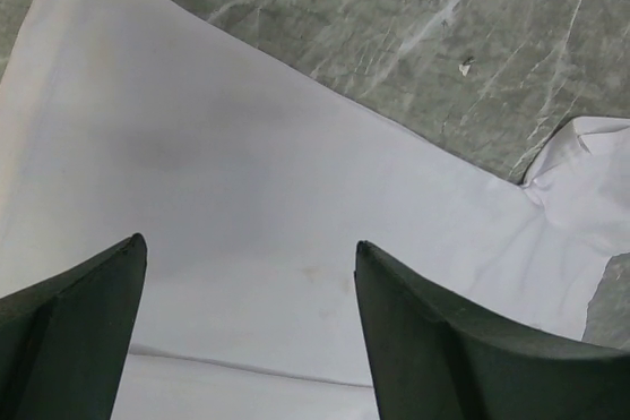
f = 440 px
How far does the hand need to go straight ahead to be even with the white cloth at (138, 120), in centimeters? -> 8.8 centimetres
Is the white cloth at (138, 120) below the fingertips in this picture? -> no
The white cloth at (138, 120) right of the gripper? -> no
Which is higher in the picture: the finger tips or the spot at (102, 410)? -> the finger tips
